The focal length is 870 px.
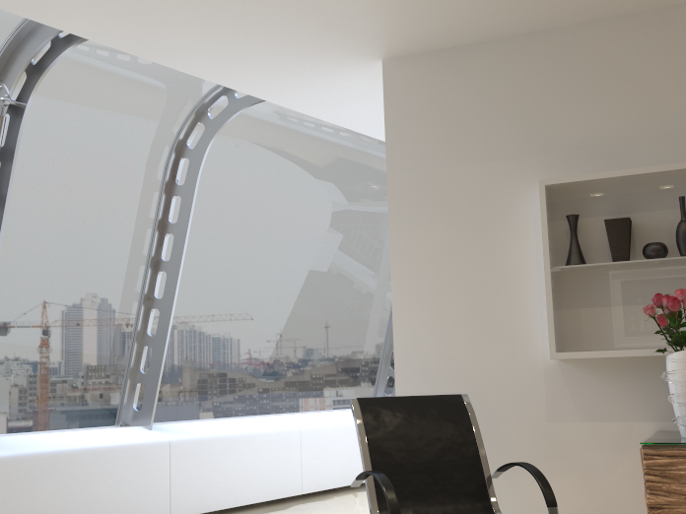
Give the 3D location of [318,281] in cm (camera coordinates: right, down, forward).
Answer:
(-23, 23, 842)

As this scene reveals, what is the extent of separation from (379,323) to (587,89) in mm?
5050

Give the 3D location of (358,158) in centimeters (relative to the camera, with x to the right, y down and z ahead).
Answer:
(14, -93, 823)

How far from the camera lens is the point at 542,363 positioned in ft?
15.1

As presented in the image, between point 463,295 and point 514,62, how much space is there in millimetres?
1314

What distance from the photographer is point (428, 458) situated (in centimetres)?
417

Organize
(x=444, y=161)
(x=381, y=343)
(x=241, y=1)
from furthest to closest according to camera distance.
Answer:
(x=381, y=343) → (x=444, y=161) → (x=241, y=1)

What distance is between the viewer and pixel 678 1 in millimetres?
4500

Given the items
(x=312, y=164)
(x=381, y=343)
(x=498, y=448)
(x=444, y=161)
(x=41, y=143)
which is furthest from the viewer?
(x=381, y=343)

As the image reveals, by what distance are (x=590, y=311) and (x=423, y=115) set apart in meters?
1.48

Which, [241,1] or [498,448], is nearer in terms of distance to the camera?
[241,1]

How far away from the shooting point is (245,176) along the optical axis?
24.2ft

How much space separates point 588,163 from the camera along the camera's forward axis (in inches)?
182

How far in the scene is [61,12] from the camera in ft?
14.2

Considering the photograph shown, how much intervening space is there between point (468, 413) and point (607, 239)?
1101 millimetres

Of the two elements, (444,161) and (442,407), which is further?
(444,161)

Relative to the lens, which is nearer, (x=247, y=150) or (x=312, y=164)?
(x=247, y=150)

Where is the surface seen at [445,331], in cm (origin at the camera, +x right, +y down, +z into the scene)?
(56, 41, 482)

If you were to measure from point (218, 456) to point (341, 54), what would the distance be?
3443 millimetres

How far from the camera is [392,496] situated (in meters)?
3.59

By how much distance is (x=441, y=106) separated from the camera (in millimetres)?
4979

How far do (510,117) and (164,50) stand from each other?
1956 mm

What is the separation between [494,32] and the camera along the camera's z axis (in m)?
4.81
